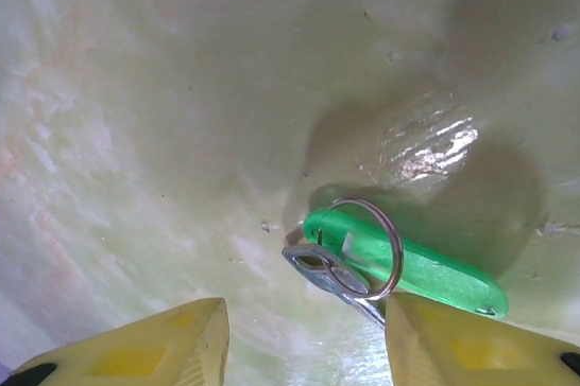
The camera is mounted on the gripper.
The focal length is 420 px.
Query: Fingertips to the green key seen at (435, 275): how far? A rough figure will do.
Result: 3 cm.
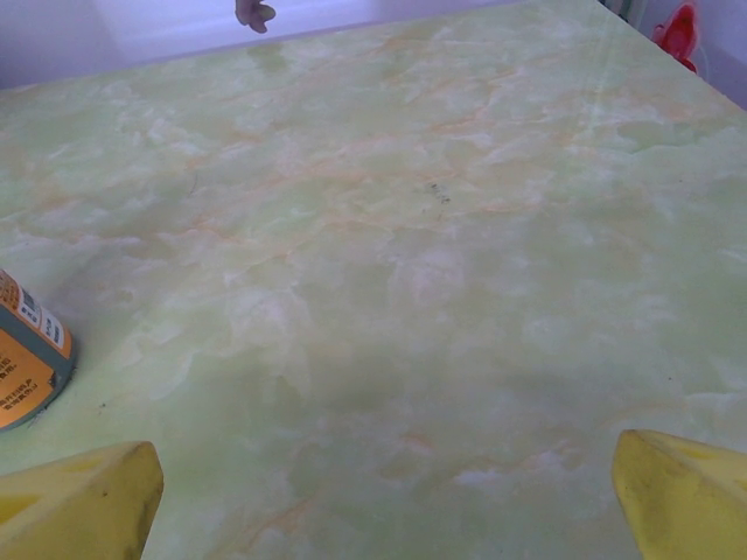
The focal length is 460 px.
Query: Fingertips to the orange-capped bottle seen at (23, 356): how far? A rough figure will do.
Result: 15 cm.
